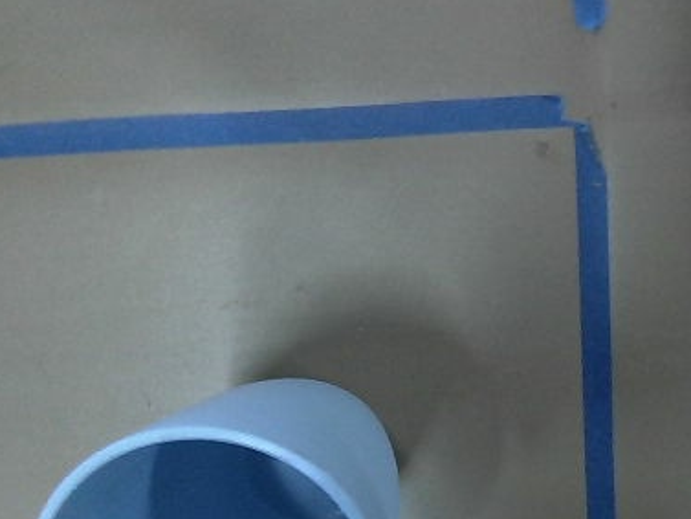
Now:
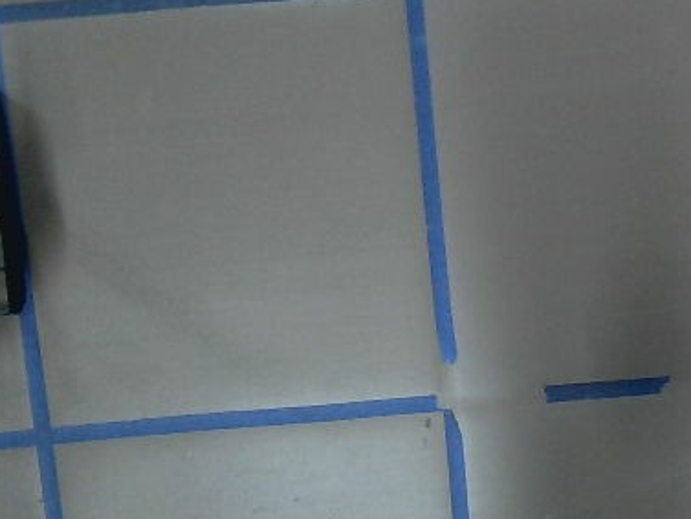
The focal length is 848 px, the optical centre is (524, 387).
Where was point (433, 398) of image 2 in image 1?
[556, 101]
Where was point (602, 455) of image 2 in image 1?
out of view
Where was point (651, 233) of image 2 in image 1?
out of view
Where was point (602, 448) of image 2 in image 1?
out of view
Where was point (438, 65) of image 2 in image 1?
out of view
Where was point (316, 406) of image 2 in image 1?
[334, 109]
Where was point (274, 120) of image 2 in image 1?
out of view
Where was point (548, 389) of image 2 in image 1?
out of view
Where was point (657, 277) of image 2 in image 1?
out of view
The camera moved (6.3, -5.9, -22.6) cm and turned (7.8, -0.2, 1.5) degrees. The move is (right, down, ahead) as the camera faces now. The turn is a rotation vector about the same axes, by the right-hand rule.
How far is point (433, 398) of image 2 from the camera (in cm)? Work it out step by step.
Match in image 1: (556, 101)
Lens distortion: small
Corrected for the turn = (556, 101) rotated by (-7.8, 0.2, -1.5) degrees = (552, 224)
Disparity in y = 224 - 398 = -174 px
Pixels from centre = 224 - 387 = -163 px
Depth = (focal length × move down - pixels from centre × move ahead) / disparity = (848 × (-5.9) - (-163) × (-22.6)) / (-174) = (-5003.2 - 3683.8) / (-174) = -8687 / (-174) = 49.9 cm
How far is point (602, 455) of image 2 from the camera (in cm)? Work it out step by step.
Match in image 1: out of view, so can't triangulate
Estimated depth ≈ 50.6 cm
